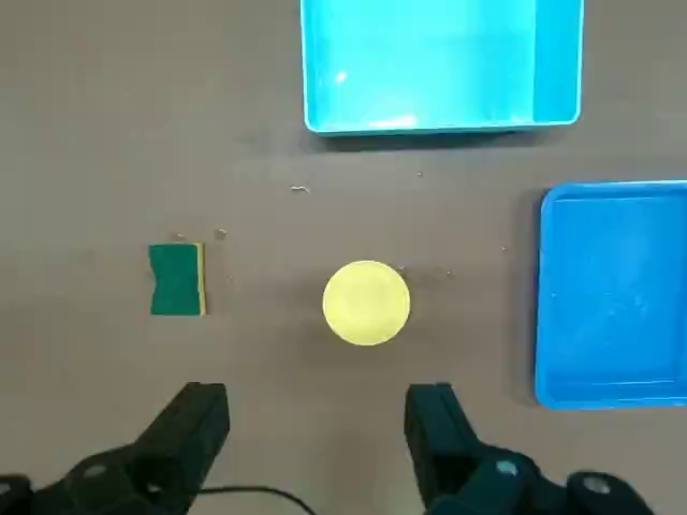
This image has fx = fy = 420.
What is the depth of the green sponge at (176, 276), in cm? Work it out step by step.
Actual size ≈ 10.5 cm
Opposite edges: (176, 244), (178, 314)
Size in pixels = sqrt((178 - 176)^2 + (314 - 244)^2) = 70 px
Depth = focal length * actual size / size in pixels = 420 * 10.5 / 70 = 63.0 cm
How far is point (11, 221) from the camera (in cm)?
59.1
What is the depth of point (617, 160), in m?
0.592
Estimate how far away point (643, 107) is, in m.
0.582
